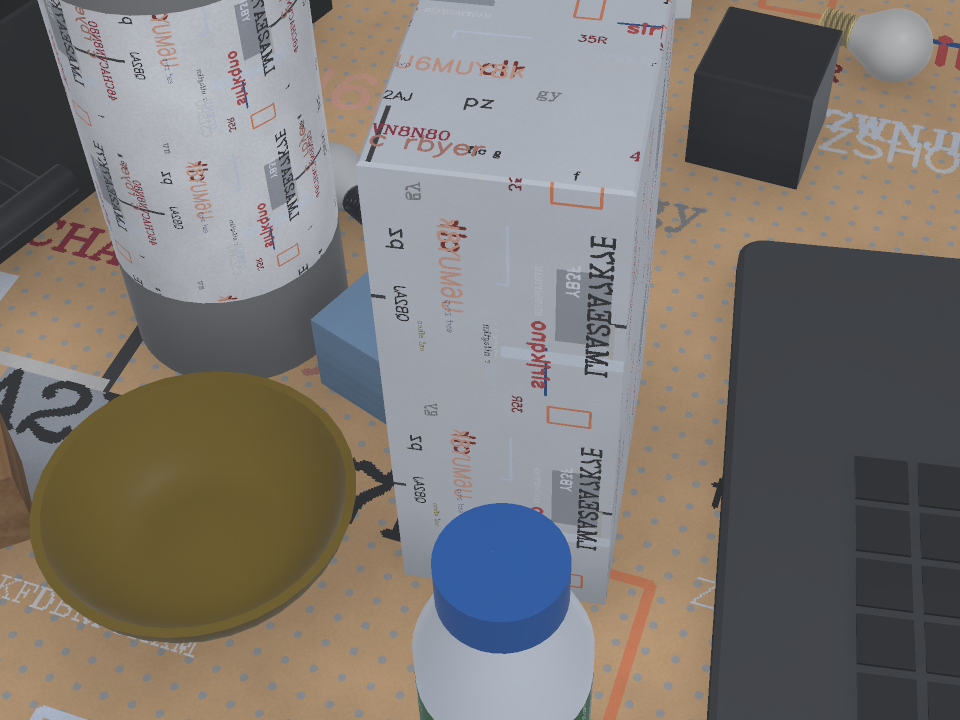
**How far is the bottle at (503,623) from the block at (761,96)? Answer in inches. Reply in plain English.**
Measured point to point, the bottle at (503,623) and the block at (761,96) are 11.3 in apart.

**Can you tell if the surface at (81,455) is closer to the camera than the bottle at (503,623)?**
No.

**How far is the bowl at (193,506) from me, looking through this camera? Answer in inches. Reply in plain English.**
The distance between the lens and the bowl at (193,506) is 17.6 in.

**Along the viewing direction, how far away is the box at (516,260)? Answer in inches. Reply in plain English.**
From the viewpoint of this photo, the box at (516,260) is 12.7 in away.

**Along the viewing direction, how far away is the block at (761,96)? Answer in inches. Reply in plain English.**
Relative to the camera, the block at (761,96) sits at a depth of 20.3 in.

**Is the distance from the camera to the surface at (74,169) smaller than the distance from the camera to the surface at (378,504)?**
No.

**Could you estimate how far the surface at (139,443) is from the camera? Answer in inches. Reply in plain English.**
The surface at (139,443) lies at roughly 17.7 in from the camera.

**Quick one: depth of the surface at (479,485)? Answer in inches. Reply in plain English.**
The distance from the camera to the surface at (479,485) comes out to 15.4 in.

